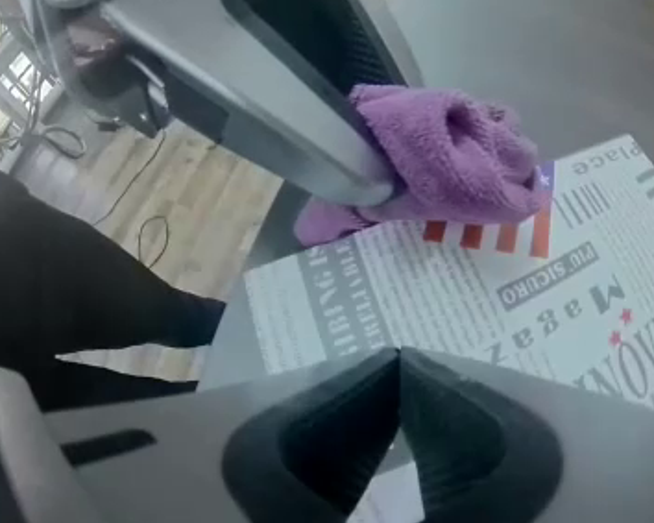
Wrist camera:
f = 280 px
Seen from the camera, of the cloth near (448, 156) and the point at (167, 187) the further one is the point at (167, 187).
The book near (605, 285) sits 0.092 m from the camera.
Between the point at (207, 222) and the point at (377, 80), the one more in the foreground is the point at (377, 80).
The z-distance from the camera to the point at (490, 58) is 0.183 m.
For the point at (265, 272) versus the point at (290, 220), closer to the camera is the point at (265, 272).
